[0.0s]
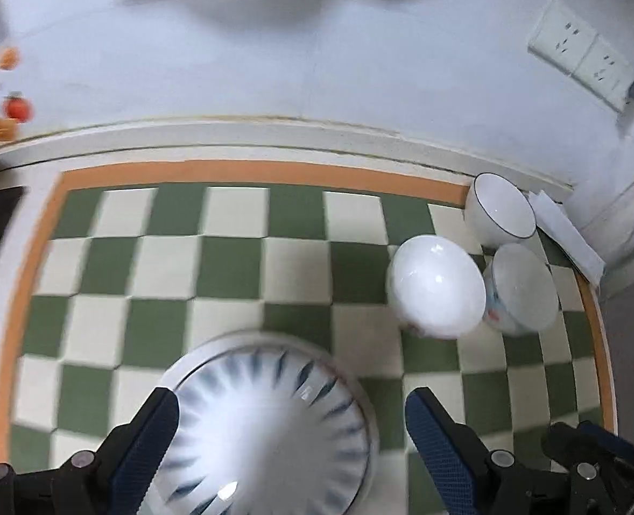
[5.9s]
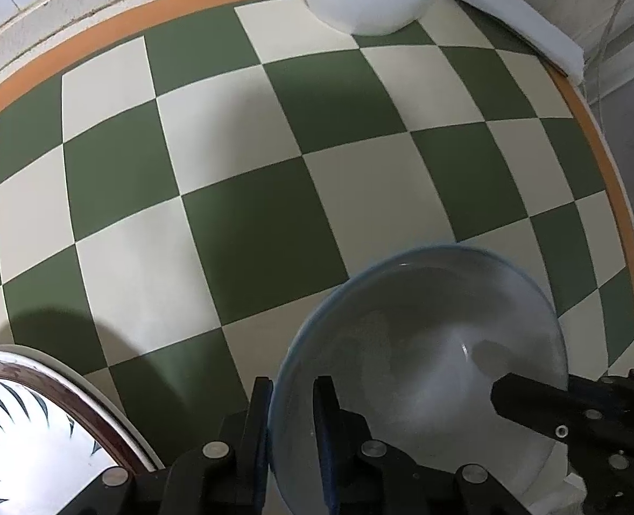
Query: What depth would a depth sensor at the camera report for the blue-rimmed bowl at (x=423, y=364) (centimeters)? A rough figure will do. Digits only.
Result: 14
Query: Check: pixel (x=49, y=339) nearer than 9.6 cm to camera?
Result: No.
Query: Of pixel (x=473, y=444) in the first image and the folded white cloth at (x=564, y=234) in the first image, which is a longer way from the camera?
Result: folded white cloth at (x=564, y=234) in the first image
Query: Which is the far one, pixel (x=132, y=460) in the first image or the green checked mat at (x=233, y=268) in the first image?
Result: green checked mat at (x=233, y=268) in the first image
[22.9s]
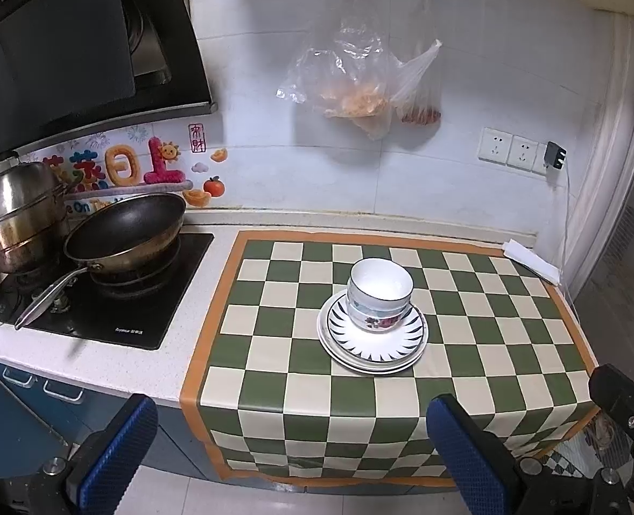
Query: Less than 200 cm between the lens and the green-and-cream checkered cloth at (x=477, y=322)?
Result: Yes.
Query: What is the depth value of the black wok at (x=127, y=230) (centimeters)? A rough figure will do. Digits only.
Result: 75
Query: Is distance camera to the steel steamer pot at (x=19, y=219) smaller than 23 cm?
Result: No.
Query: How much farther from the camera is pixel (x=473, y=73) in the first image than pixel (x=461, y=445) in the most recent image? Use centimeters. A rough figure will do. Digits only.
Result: 27
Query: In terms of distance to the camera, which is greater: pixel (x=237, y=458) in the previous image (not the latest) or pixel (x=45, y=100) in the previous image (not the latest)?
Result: pixel (x=45, y=100) in the previous image (not the latest)
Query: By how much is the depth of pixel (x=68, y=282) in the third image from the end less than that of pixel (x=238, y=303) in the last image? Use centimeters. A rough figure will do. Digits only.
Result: 35
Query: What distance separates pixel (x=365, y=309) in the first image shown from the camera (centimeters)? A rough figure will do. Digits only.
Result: 36
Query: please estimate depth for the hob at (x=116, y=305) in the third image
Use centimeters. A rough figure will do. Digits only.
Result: 64
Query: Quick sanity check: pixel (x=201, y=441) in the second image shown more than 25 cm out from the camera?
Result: No.
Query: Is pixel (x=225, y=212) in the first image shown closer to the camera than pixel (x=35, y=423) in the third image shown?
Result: Yes.
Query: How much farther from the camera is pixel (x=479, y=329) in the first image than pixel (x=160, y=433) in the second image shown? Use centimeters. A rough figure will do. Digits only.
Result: 21
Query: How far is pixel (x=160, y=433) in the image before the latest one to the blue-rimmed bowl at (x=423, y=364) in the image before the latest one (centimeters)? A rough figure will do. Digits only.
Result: 15
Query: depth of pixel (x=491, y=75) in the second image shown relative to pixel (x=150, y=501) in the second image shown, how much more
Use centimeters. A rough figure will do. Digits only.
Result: 18
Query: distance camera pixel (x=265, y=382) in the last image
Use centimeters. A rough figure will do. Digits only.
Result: 52
